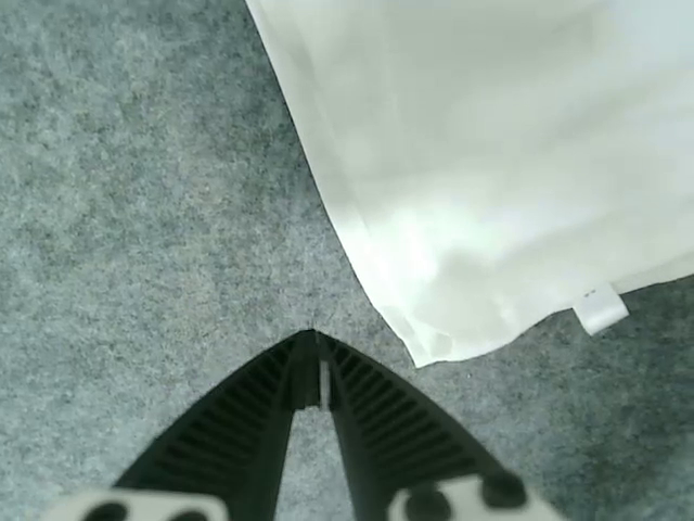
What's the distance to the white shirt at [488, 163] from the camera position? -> 0.153 m
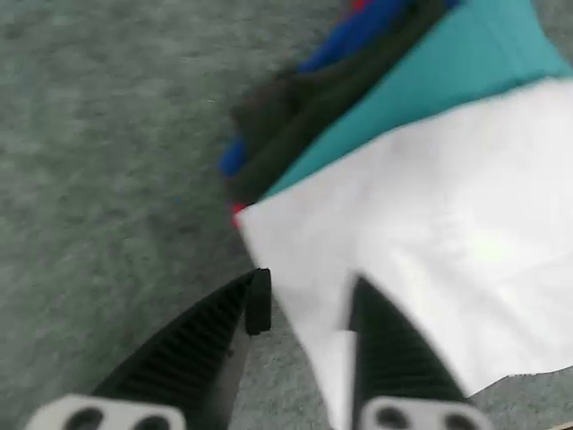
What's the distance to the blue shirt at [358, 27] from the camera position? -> 0.223 m
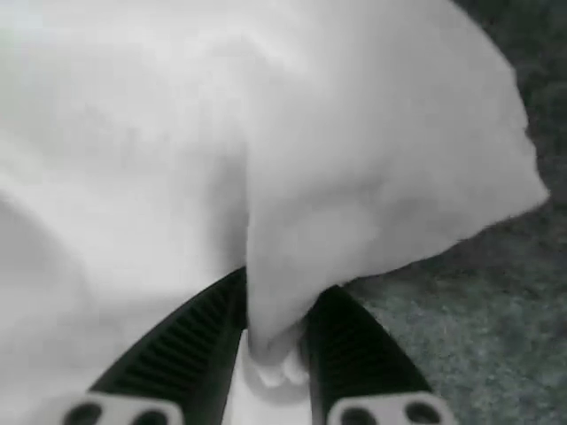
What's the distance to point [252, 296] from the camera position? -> 0.122 m
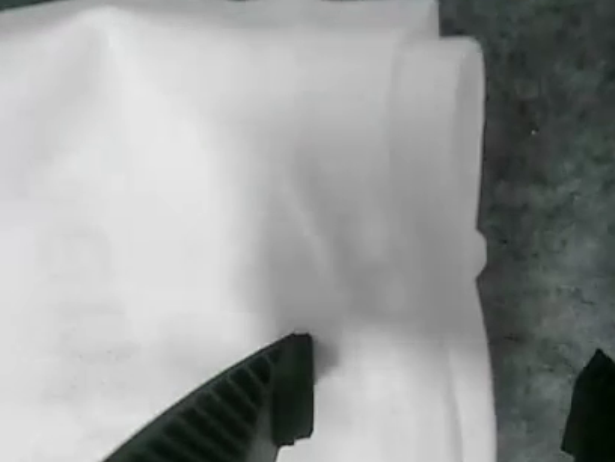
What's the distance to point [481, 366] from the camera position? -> 0.129 m
